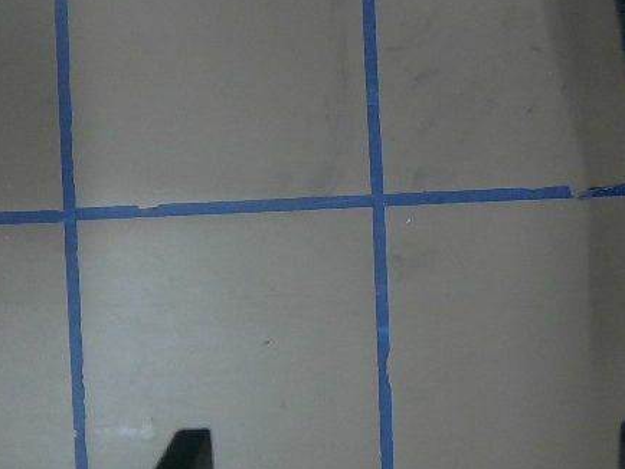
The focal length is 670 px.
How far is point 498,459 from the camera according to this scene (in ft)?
1.75

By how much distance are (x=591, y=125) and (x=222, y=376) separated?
1.154 feet

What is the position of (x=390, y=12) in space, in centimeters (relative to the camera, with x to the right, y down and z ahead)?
(6.1, -17.4, 51.1)

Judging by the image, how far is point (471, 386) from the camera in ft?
1.74

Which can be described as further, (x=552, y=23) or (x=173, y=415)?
(x=173, y=415)

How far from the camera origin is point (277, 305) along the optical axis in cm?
53.6

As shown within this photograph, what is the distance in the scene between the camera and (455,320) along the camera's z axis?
1.730 ft

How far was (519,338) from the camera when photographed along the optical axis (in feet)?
1.72

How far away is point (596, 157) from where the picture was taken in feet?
1.67

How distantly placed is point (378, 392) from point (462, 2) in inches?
12.39

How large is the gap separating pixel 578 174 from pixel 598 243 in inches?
2.25

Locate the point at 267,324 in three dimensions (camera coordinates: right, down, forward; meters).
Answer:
(-0.035, 0.071, 0.538)

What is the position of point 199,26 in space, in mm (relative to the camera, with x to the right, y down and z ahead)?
(-88, -163, 522)

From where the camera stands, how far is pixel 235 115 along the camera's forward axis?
0.53m

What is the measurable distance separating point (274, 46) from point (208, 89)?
62 mm

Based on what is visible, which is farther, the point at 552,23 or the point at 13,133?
the point at 13,133

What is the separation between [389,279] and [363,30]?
0.20 metres

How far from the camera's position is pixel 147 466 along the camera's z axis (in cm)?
55.5

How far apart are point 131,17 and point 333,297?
269 millimetres

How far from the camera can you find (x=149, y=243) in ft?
1.77
